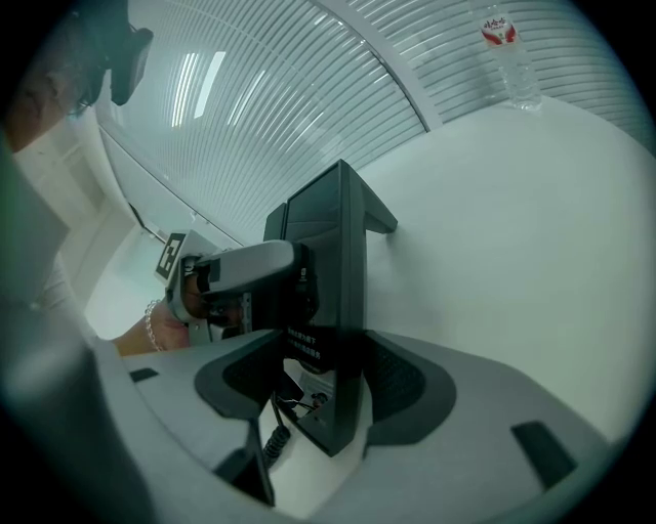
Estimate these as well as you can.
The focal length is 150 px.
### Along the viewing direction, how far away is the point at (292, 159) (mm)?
434 mm

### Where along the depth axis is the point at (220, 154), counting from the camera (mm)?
449 mm

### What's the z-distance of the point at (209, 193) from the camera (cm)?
63.8 cm

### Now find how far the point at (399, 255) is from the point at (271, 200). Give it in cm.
58.1 cm

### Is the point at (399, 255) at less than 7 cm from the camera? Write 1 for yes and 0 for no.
0

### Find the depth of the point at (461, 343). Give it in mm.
87 mm

